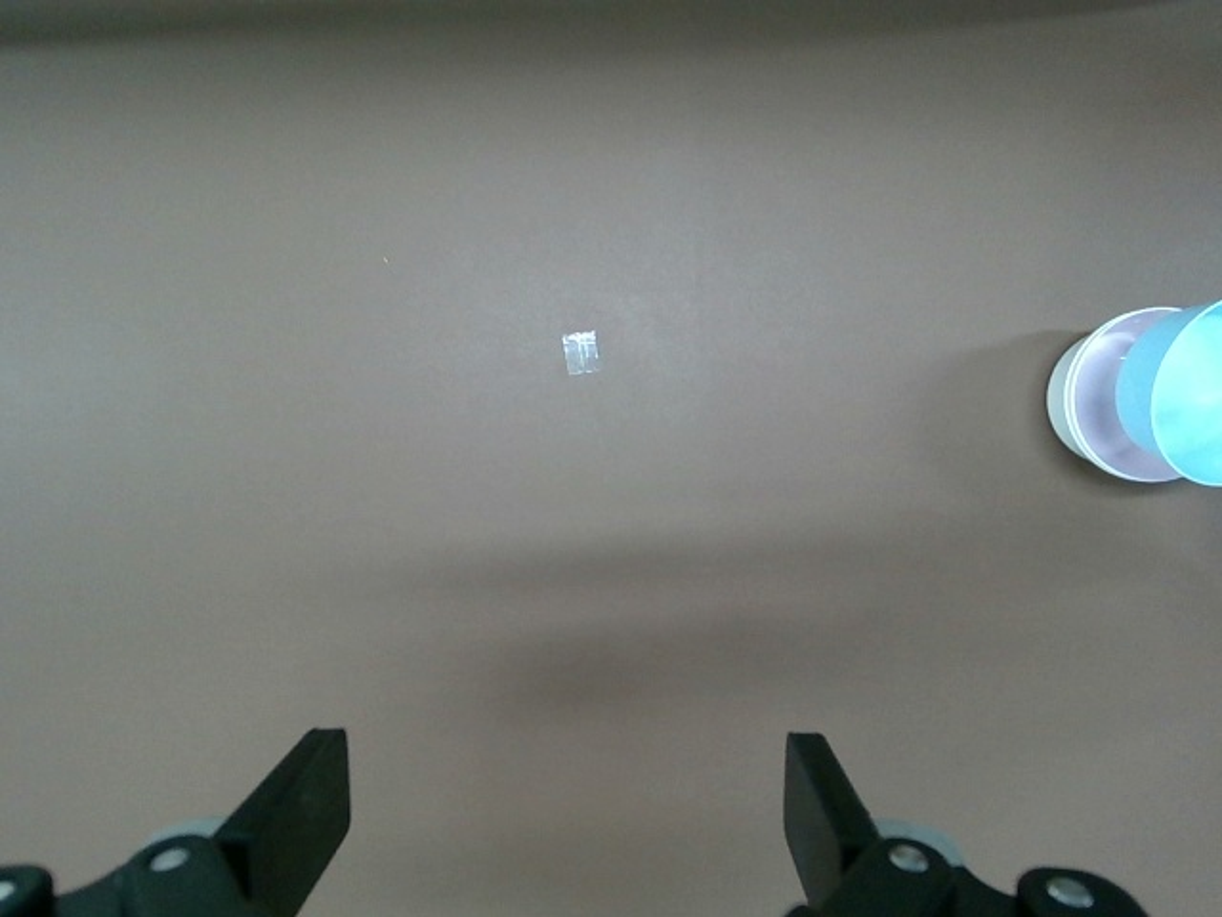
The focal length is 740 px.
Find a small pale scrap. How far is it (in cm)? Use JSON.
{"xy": [583, 362], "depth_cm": 55.4}
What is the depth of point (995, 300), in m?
0.55
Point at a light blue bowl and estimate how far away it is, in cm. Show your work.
Pixel: (1169, 386)
Edges: (1169, 316), (1169, 463)
Span in the image = 463 - 316 = 147 px
True span ≈ 8.8 cm
Distance = focal length × true span / span in the image = 740 × 8.8 / 147 = 44.3 cm
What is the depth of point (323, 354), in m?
0.56
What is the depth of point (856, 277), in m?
0.55
